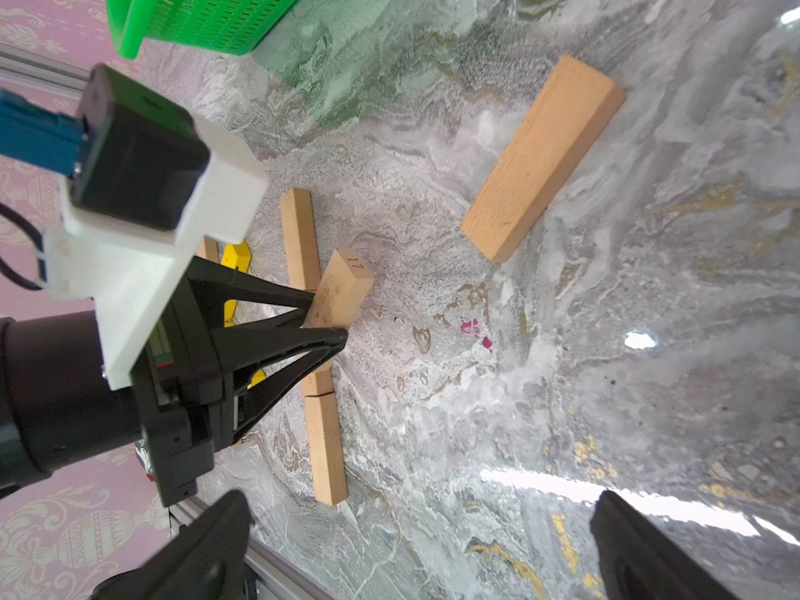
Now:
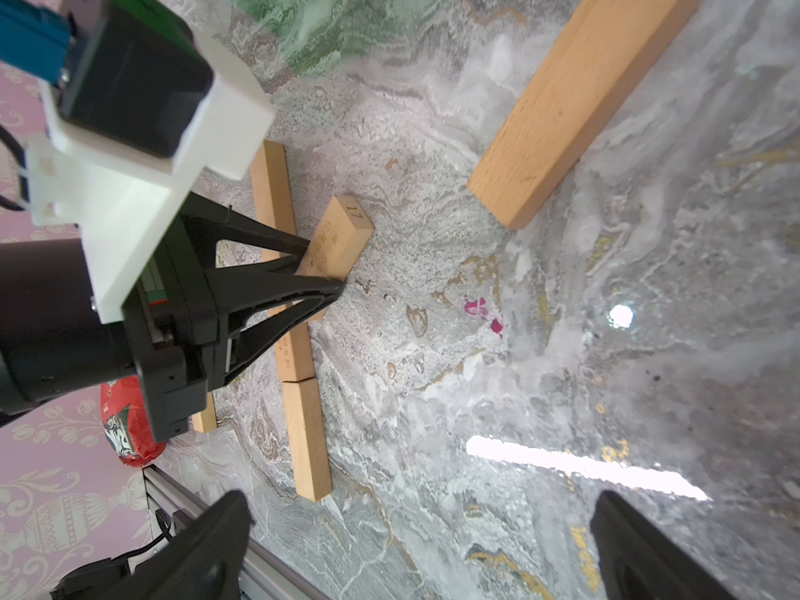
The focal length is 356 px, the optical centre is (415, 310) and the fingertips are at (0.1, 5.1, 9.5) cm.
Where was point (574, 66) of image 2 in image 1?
[536, 140]
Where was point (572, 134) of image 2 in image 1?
[536, 190]
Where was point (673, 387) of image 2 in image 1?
[625, 389]
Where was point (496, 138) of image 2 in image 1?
[481, 191]
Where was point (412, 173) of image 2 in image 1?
[417, 216]
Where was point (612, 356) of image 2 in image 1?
[578, 365]
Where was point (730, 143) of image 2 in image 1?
[654, 197]
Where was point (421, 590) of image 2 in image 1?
[427, 586]
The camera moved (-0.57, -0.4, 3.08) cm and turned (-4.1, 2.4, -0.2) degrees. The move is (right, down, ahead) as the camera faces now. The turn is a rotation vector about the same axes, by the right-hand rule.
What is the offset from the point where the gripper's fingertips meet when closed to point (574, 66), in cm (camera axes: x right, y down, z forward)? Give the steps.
Match in image 1: (536, 140)
Lens distortion: small
Corrected for the turn = (536, 140) rotated by (4.1, -2.4, 0.2) degrees = (524, 111)
Shift in x = 524 - 574 = -50 px
Pixels from centre = 524 - 415 = 109 px
Depth = (focal length * move right - pixels from centre * move ahead) / shift = (356 * (-0.57) - 109 * 3.08) / (-50) = (-202.92 - 335.72) / (-50) = -538.64 / (-50) = 10.8 cm
Right of the camera: about 4.8 cm
Down from the camera: about -6.9 cm
From the fingertips = (right, down, depth) - fingertips = (4.8, -6.9, 10.8) - (0.1, 5.1, 9.5) = (4.7, -12.0, 1.3) cm
If I closed now, would that point be between the fingertips? no
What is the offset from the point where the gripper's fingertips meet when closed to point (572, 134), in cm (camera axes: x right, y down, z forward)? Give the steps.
Match in image 1: (536, 190)
Lens distortion: small
Corrected for the turn = (536, 190) rotated by (4.1, -2.4, 0.2) degrees = (523, 163)
Shift in x = 523 - 572 = -49 px
Pixels from centre = 523 - 415 = 108 px
Depth = (focal length * move right - pixels from centre * move ahead) / shift = (356 * (-0.57) - 108 * 3.08) / (-49) = (-202.92 - 332.64) / (-49) = -535.56 / (-49) = 10.9 cm
Right of the camera: about 4.8 cm
Down from the camera: about -5.0 cm
From the fingertips = (right, down, depth) - fingertips = (4.8, -5.0, 10.9) - (0.1, 5.1, 9.5) = (4.7, -10.1, 1.4) cm
If I closed now, would that point be between the fingertips? no
